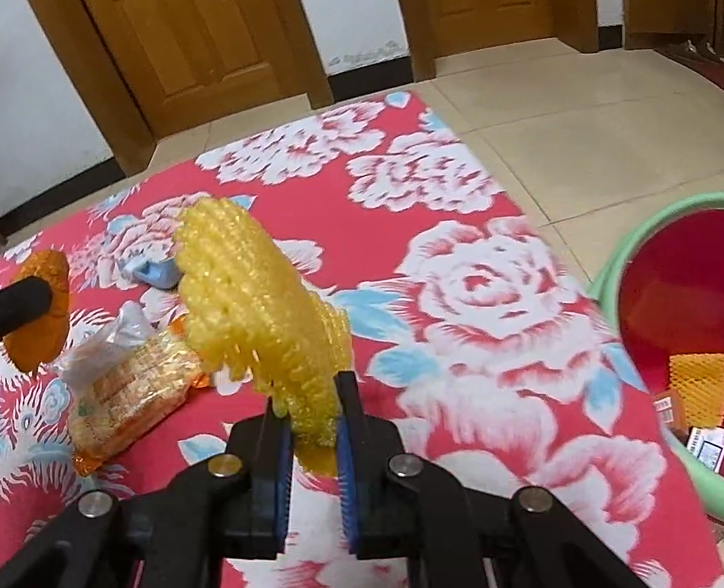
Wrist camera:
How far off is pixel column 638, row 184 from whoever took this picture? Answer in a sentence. The depth is 101.3 centimetres.
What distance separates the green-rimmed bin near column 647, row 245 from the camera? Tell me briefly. Roughly 26.7 centimetres from the viewpoint.
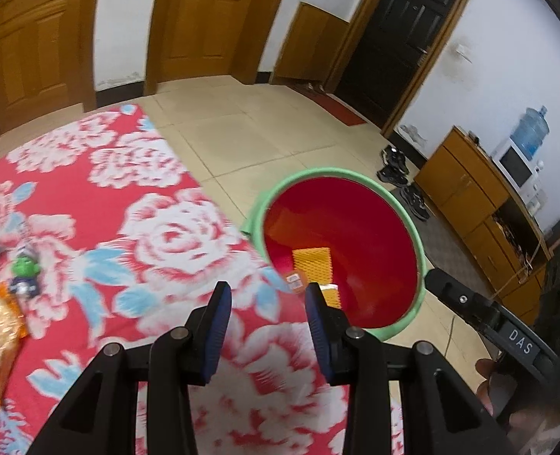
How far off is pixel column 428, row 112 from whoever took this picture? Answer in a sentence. The depth is 162.8 centimetres.
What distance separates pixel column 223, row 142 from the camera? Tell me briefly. Roughly 118.8 centimetres from the viewpoint.
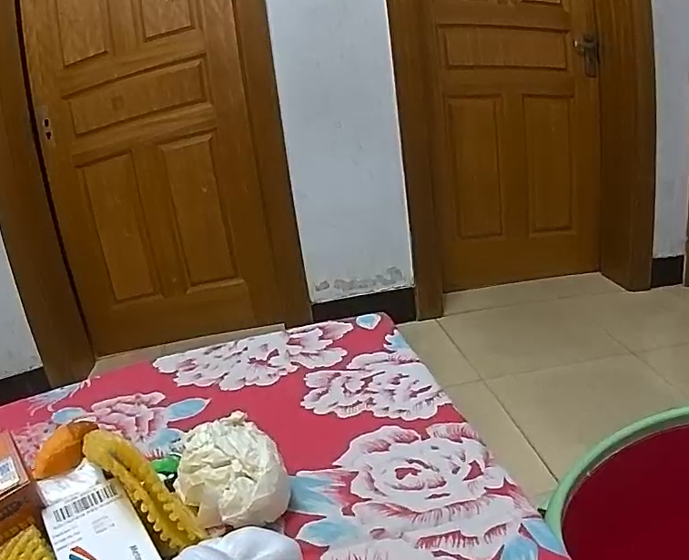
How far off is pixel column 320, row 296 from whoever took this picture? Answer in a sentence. The depth is 190.1 centimetres.
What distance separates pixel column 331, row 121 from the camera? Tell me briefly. Roughly 172.6 centimetres from the viewpoint.
